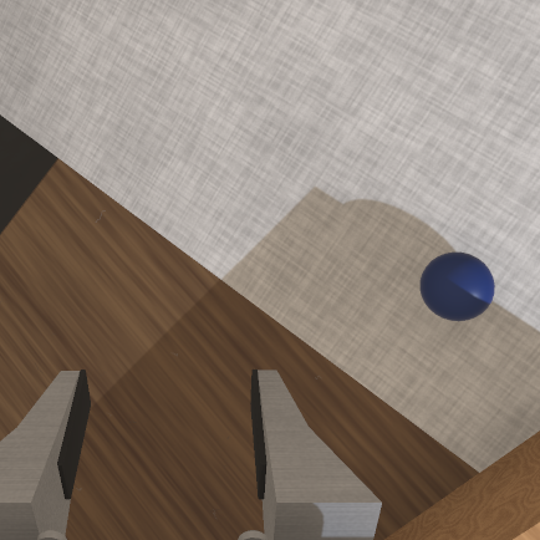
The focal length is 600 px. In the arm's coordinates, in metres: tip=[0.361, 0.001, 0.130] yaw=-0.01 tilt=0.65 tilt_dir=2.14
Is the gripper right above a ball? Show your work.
Ball: pixel (457, 286)
Spot straight below the gripper: (299, 312)
Offset right in the image ~ 0.065 m
Offset up in the image ~ 0.017 m
Image right, in the arm's axes = (cos(yaw), sin(yaw)) = (cos(-0.01), sin(-0.01)) = (1.000, -0.010)
Image up, in the arm's axes = (-sin(yaw), cos(yaw)) = (0.010, 1.000)
Move = offset right * image right + offset up * image up = 0.065 * (1.000, -0.010) + 0.017 * (0.010, 1.000) = (0.065, 0.016) m
Target = tip + move = (0.361, 0.001) + (0.065, 0.016) = (0.426, 0.017) m
Length of the move = sqrt(0.065**2 + 0.016**2) = 0.067 m
Lined up (within 0.02 m)? 0.067 >= 0.02, so no
